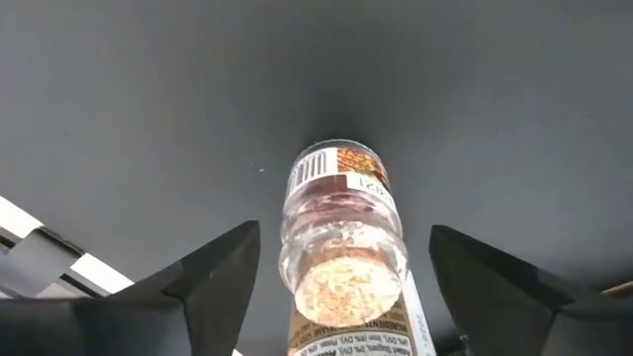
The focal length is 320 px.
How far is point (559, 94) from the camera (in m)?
0.117
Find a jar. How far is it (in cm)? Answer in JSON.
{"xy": [343, 250], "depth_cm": 8.6}
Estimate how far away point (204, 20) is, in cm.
10.6
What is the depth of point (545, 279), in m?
0.067
